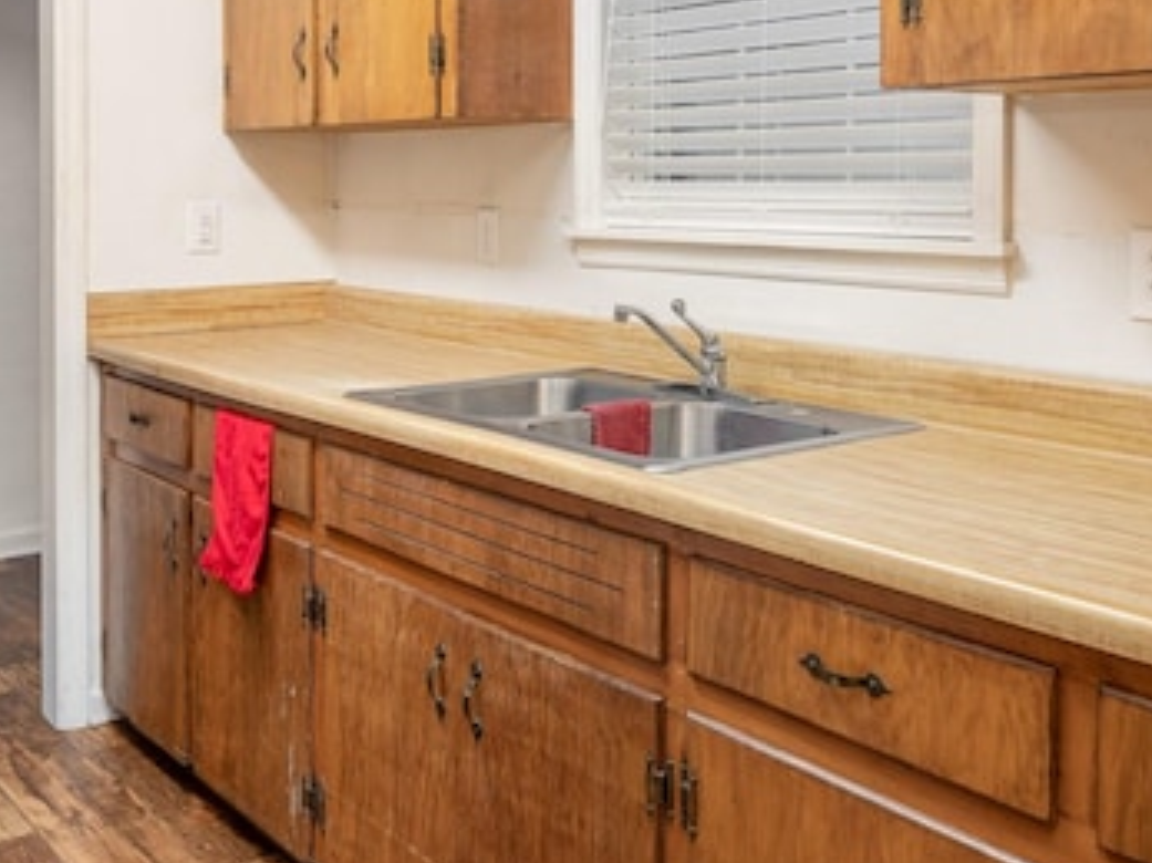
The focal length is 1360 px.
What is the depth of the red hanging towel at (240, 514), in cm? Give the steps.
Edge pixels: (248, 415), (230, 591)
Real span ≈ 30.8 cm
Apparent span = √((248 - 230)² + (591 - 415)²) = 177 px
Depth = focal length · real span / apparent span = 1360 · 30.8 / 177 = 236.7 cm
